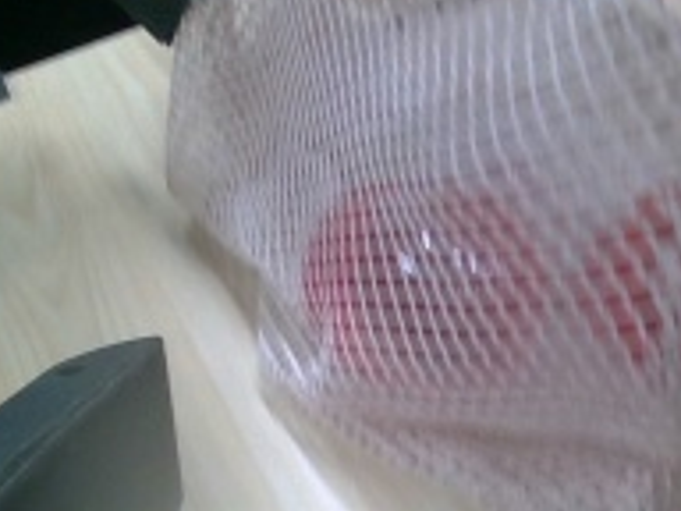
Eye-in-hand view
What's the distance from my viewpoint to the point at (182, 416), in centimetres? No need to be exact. It's about 26 centimetres away.
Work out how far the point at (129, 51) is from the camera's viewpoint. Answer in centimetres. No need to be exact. 50 centimetres from the camera.
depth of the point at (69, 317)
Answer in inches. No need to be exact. The depth is 12 inches.
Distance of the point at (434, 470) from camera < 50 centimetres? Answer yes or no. yes
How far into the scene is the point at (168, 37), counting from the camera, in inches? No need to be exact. Maybe 11 inches.
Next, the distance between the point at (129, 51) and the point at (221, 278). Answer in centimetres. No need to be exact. Close to 25 centimetres.
